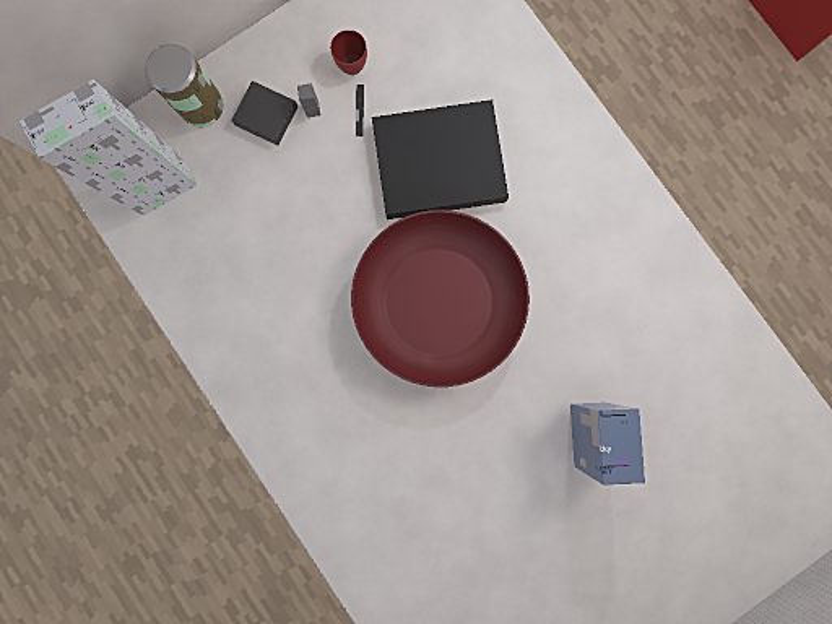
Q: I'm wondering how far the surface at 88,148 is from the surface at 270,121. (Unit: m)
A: 0.274 m.
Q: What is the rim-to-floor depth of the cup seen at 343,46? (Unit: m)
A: 0.050 m.
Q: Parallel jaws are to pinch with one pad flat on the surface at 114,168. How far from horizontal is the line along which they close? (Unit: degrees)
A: 0 deg.
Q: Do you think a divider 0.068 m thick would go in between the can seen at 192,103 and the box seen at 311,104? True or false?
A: True.
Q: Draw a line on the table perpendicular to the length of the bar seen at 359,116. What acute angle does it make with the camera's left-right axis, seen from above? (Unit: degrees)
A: 5 deg.
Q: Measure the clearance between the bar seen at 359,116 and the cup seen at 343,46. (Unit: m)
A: 0.014 m.
